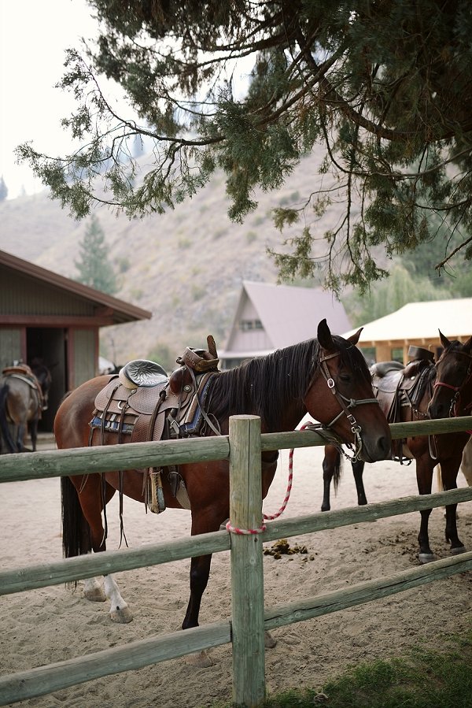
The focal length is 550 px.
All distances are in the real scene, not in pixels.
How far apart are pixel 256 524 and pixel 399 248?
10.2 feet

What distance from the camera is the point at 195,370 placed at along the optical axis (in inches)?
127

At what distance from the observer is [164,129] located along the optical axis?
4547 millimetres

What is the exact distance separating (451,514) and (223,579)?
1.95 meters

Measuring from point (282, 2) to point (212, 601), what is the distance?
4.21 metres

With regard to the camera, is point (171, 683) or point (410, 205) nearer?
point (171, 683)

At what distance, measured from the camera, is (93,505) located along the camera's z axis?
3691 millimetres

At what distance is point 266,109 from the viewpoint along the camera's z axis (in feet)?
14.6

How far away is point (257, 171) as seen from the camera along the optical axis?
13.9 ft

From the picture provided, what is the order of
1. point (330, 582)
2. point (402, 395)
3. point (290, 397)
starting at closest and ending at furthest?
1. point (290, 397)
2. point (330, 582)
3. point (402, 395)

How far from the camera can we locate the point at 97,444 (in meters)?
3.61

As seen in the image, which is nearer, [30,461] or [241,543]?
[30,461]

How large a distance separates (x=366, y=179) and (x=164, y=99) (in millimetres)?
1764

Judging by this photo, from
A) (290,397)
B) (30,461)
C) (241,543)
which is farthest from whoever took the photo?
(290,397)

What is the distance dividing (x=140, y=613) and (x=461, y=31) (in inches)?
150

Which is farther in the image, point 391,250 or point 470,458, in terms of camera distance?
point 470,458

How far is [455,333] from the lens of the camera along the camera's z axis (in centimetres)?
1255

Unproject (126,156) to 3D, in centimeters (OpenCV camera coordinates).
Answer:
(-84, -151, 423)

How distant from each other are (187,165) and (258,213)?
6229 cm

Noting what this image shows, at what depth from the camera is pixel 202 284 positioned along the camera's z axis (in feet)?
187

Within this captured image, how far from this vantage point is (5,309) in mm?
11672

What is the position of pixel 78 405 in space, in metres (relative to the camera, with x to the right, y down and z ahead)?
(-1.12, 0.37, 3.91)

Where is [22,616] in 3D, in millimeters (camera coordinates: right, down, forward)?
(-1371, 1682, 3541)
